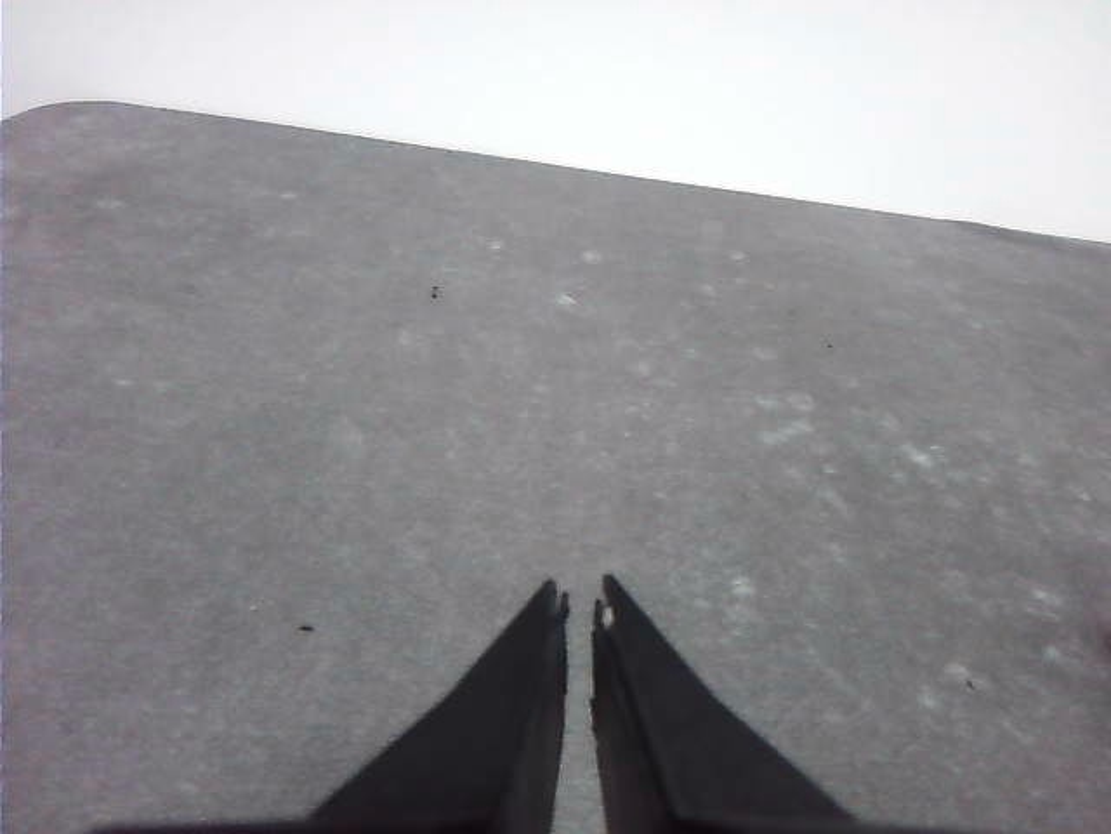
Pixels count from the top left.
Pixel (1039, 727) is 0.0 cm above the table.
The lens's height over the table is 20.5 cm.
